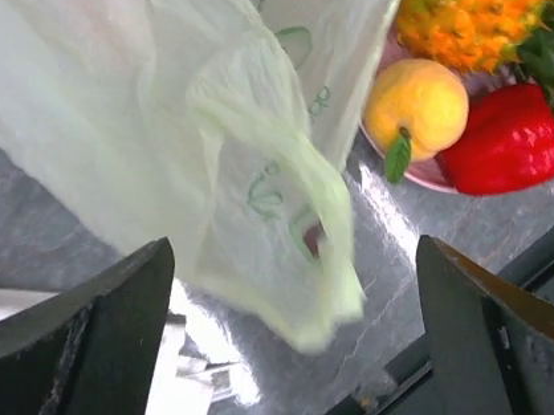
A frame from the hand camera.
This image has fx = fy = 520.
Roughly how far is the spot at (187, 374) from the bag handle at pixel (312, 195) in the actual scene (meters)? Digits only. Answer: 0.285
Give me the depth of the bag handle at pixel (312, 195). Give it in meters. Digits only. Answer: 0.179
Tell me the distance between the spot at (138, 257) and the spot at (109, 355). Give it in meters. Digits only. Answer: 0.031
